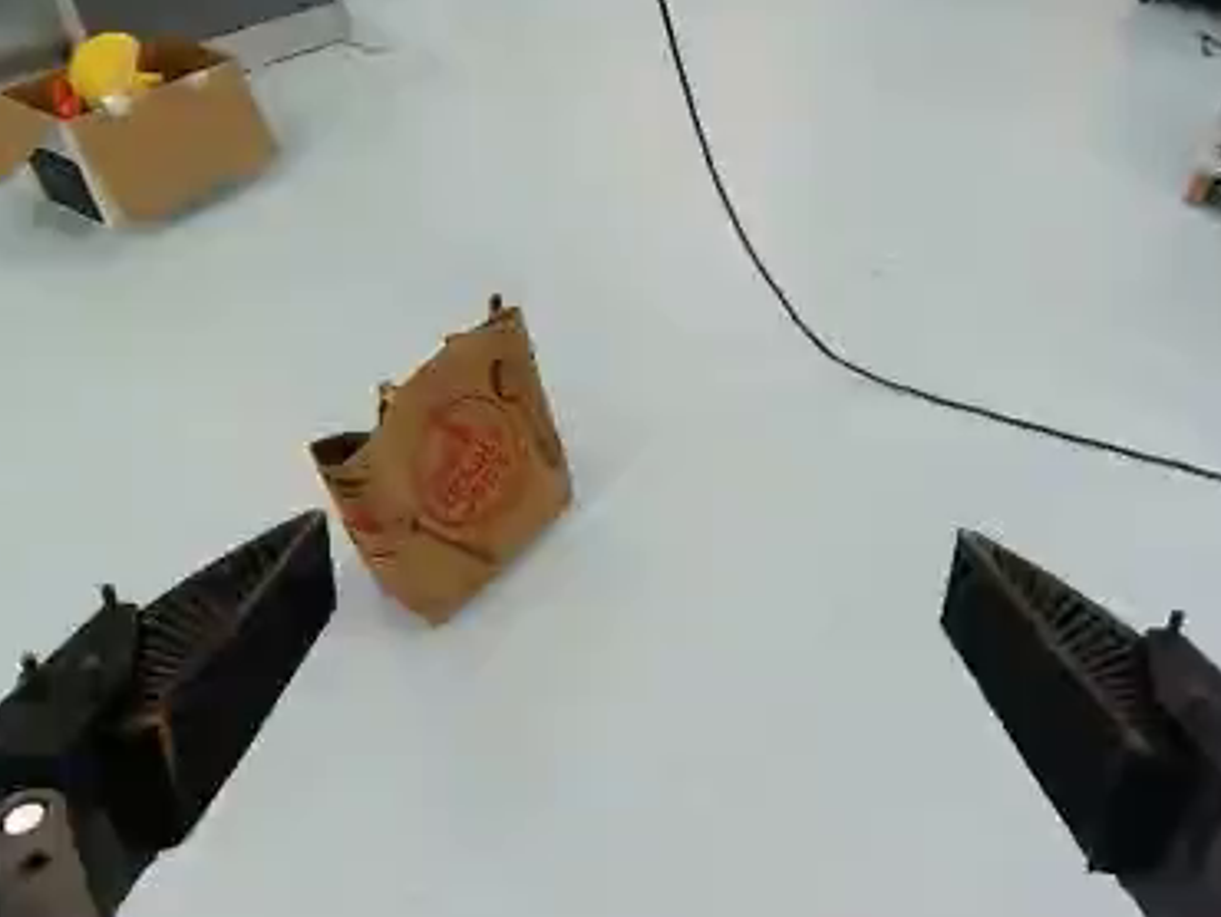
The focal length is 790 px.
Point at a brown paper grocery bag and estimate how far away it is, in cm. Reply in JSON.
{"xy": [457, 479], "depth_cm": 114.3}
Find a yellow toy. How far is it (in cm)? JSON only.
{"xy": [103, 70], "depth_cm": 182.4}
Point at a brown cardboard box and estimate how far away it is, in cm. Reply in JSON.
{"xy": [140, 166], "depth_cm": 194.6}
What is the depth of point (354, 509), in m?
1.012
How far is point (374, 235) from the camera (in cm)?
201.4
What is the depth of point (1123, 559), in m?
1.272
